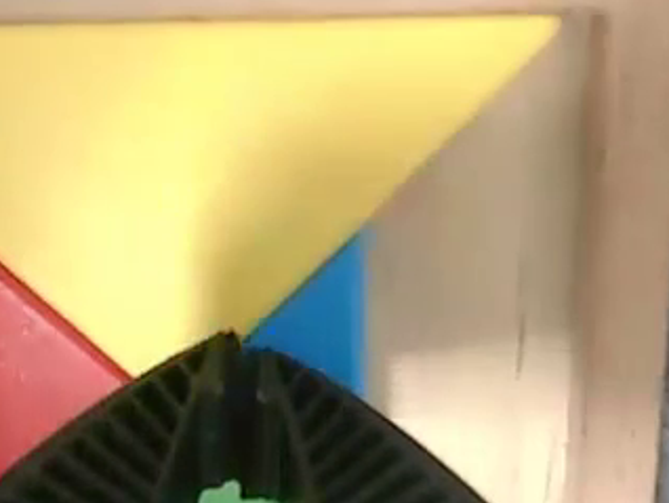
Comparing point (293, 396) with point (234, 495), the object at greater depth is point (234, 495).
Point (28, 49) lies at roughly 117 mm from the camera.
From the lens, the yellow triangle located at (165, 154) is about 121 mm away.
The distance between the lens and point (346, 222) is 123 mm.
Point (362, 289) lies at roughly 128 mm from the camera.
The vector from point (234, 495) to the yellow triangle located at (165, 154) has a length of 50 mm.
